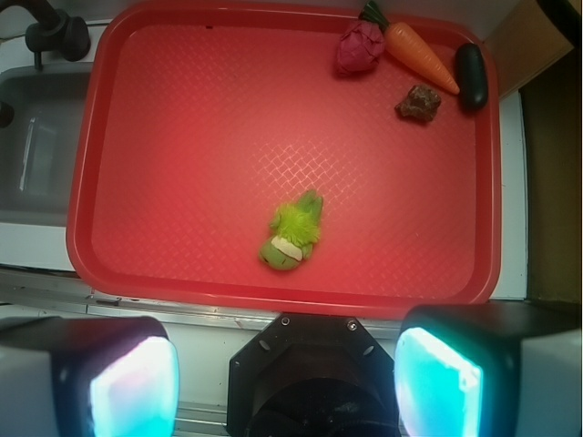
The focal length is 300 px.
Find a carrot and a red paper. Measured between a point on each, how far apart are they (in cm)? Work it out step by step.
Carrot: pixel (418, 53), depth ~ 28.9 cm
Red paper: pixel (357, 49), depth ~ 27.2 cm
Offset across the image ~ 6.8 cm
Depth offset = 28.9 - 27.2 = 1.7 cm
Total distance = sqrt(offset across the image**2 + depth offset**2) = sqrt(6.8**2 + 1.7**2) = 7.0 cm
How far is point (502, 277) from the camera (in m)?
0.283
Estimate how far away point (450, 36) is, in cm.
30.2
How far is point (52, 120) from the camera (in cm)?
31.6
